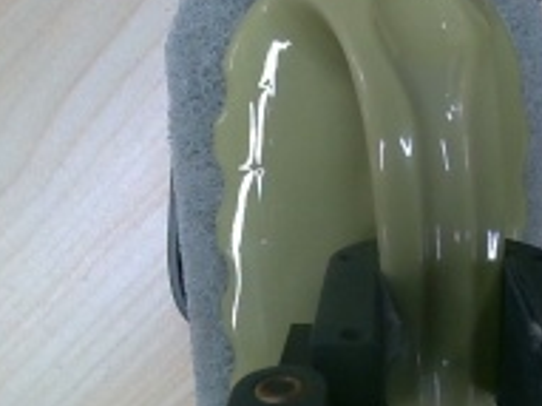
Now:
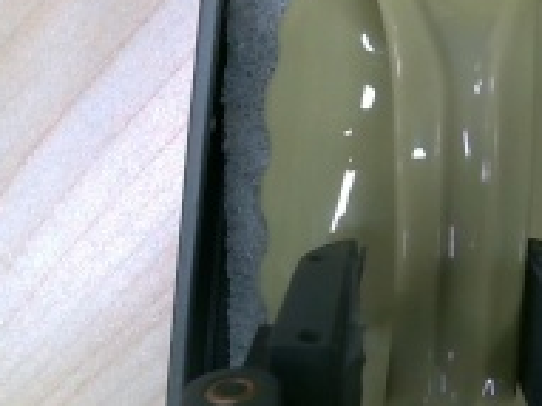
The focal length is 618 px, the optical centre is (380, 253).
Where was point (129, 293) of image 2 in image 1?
[140, 180]
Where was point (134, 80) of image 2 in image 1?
[140, 35]
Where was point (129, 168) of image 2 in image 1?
[138, 94]
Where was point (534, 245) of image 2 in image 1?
on the gripper
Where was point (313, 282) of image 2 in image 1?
on the gripper
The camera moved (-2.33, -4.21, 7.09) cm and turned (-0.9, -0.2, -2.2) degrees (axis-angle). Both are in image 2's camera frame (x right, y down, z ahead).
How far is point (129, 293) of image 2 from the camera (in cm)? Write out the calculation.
In image 1: (140, 180)
Lens distortion: small
With the camera's turn undone = (140, 180) rotated by (0.9, 0.2, 2.2) degrees = (145, 161)
Parallax in y = 161 − 293 = -132 px
Pixels from centre = 161 − 253 = -92 px
Depth = (focal length × move down − pixels from centre × move ahead) ÷ parallax = (618 × (-4.21) − (-92) × 7.09) ÷ (-132) = (-2601.78 − (-652.28)) ÷ (-132) = -1949.5 ÷ (-132) = 14.8 cm
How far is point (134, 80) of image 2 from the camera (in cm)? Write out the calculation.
In image 1: (140, 35)
Lens distortion: small
With the camera's turn undone = (140, 35) rotated by (0.9, 0.2, 2.2) degrees = (150, 15)
Parallax in y = 15 − 80 = -65 px
Pixels from centre = 15 − 253 = -238 px
Depth = (focal length × move down − pixels from centre × move ahead) ÷ parallax = (618 × (-4.21) − (-238) × 7.09) ÷ (-65) = (-2601.78 − (-1687.42)) ÷ (-65) = -914.36 ÷ (-65) = 14.1 cm
